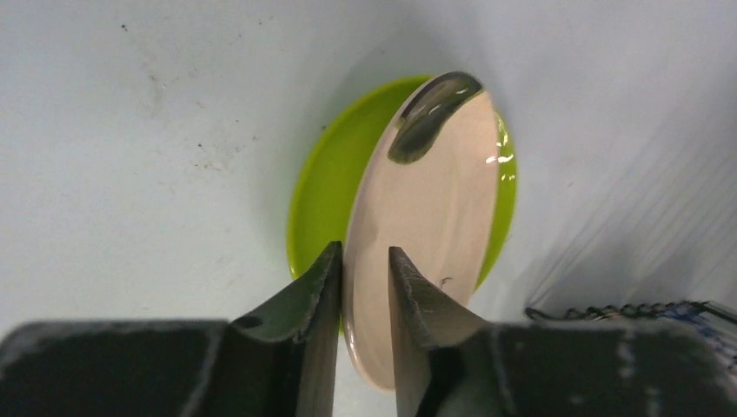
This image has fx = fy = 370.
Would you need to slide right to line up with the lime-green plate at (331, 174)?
no
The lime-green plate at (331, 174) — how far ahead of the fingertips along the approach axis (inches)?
To be level with the lime-green plate at (331, 174), the gripper must still advance 2.2 inches.
